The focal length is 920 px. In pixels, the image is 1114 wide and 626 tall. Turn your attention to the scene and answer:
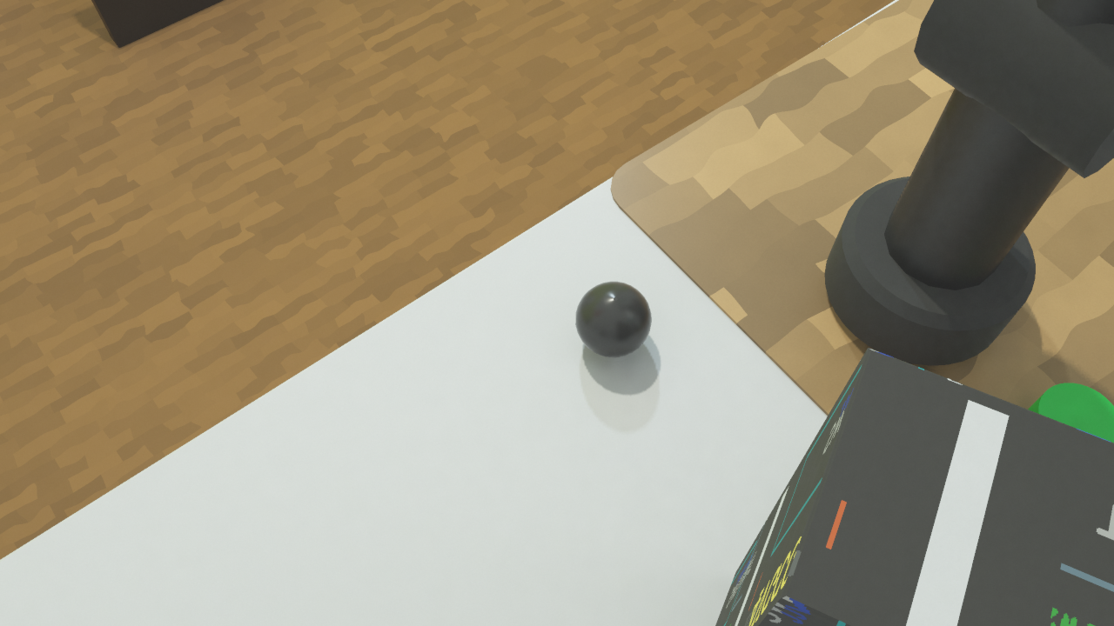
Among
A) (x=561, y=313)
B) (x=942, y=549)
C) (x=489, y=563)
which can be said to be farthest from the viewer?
(x=561, y=313)

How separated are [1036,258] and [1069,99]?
0.164 metres

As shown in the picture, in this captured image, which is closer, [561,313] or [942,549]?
[942,549]

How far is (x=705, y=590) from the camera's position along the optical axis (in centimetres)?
32.2

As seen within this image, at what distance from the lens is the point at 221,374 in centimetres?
119.5

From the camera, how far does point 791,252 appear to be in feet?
1.301

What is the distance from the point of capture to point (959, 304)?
34.1cm

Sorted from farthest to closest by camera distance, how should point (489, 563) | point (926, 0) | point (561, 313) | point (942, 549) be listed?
point (926, 0) > point (561, 313) > point (489, 563) > point (942, 549)

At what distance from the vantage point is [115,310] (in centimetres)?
124.5

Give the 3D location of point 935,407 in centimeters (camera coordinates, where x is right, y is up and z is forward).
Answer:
(7.3, -1.8, 17.9)

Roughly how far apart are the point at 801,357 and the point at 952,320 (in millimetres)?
58

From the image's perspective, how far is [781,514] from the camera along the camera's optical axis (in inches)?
9.02

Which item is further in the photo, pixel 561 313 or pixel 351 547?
pixel 561 313

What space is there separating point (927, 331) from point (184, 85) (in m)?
1.388

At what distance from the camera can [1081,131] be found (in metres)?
0.250

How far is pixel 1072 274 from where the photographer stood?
391 mm

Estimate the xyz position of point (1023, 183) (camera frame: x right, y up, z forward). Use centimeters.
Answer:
(14.8, 4.1, 29.2)

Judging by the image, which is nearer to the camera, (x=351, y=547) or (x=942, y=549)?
(x=942, y=549)

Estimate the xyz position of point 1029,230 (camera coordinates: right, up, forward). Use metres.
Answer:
(0.206, 0.036, 0.403)

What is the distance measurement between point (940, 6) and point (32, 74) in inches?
61.74

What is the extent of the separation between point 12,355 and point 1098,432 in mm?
1263

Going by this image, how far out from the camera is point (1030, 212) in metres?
0.308

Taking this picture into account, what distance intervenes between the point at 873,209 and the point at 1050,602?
0.228 metres
